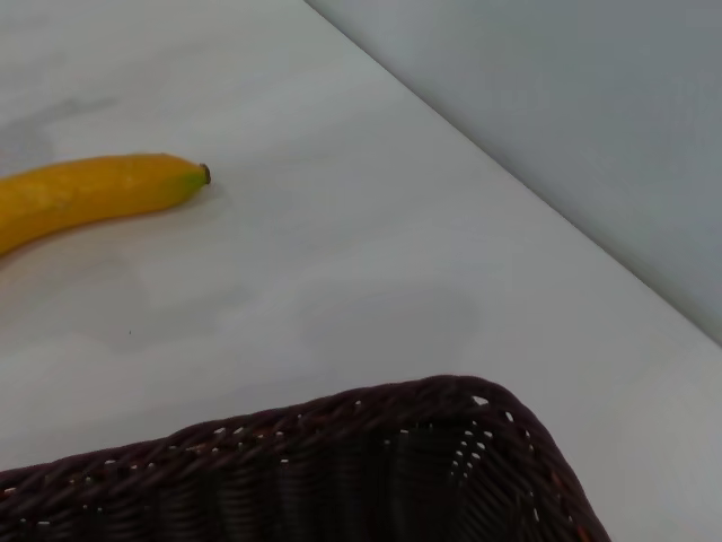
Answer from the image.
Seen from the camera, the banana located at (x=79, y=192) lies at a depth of 39 cm.
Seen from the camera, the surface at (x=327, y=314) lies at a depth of 38 cm.
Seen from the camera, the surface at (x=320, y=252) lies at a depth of 41 cm.
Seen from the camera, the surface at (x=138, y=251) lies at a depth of 40 cm.
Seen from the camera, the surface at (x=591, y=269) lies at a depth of 40 cm.
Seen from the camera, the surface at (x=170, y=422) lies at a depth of 33 cm.
